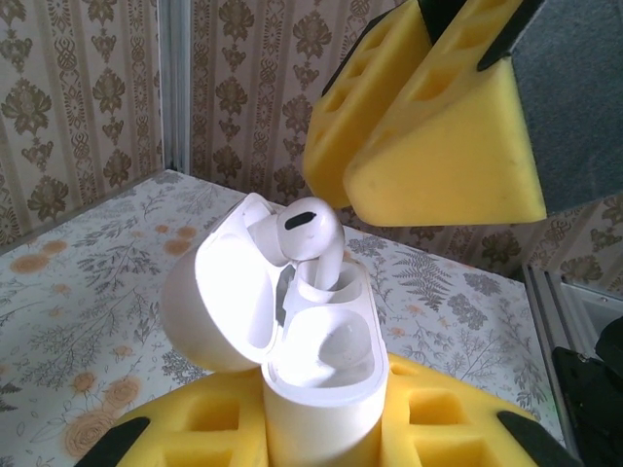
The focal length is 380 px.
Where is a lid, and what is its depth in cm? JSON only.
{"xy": [219, 320], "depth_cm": 6.3}
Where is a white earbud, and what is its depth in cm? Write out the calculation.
Position in the image: (306, 233)
Edge pixels: (276, 265), (343, 229)
Apparent size = √((343 − 276)² + (265 − 229)²) = 76 px
Physical size ≈ 1.7 cm
Distance = focal length × physical size ÷ apparent size = 380 × 1.7 ÷ 76 = 8.5 cm
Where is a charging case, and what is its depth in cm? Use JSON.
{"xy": [321, 354], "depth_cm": 7.1}
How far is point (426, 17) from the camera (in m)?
0.110
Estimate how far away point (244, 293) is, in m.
0.071
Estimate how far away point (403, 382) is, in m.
0.074
